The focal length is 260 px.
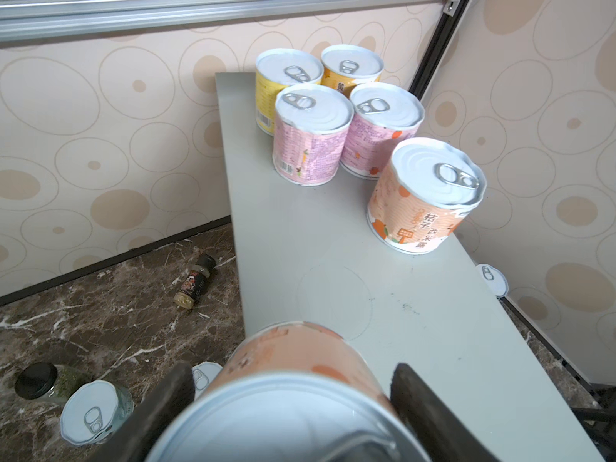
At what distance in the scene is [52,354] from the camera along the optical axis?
1.435ft

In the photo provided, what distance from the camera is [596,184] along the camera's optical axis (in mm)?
512

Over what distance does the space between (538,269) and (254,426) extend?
31.32 inches

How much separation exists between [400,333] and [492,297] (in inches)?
3.68

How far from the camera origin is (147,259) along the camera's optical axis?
56.6 centimetres

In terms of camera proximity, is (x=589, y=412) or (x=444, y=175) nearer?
(x=444, y=175)

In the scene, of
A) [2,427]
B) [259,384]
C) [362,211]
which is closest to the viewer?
[259,384]

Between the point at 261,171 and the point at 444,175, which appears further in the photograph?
the point at 261,171

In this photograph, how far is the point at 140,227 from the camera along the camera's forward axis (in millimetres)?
569

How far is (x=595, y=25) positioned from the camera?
45.2 centimetres

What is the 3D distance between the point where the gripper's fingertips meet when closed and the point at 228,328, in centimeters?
46.6

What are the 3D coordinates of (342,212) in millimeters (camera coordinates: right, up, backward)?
(33, 17, -260)

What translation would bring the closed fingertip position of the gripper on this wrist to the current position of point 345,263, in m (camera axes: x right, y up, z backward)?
(0.039, 0.025, -0.134)

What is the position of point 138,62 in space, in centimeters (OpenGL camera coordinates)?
(-25.1, 23.2, -36.5)

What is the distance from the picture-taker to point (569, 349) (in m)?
0.641

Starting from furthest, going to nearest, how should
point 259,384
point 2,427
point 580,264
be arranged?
point 580,264 → point 2,427 → point 259,384

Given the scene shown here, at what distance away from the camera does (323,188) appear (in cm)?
27.6

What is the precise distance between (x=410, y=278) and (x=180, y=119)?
456 millimetres

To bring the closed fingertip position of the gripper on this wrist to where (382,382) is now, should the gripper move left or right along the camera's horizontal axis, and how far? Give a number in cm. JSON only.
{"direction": "right", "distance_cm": 5.7}

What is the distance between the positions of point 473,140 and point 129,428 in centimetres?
79.2

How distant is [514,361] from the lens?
20.2 cm

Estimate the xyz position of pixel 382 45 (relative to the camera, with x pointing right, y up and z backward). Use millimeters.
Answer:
(161, 383, -585)

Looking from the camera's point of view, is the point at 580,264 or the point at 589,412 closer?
the point at 589,412

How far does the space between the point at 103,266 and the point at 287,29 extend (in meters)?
0.598

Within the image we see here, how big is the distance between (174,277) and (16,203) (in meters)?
0.282

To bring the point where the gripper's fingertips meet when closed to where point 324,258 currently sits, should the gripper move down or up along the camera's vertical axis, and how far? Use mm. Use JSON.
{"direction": "up", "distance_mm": 29}

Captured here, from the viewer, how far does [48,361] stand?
0.431 metres
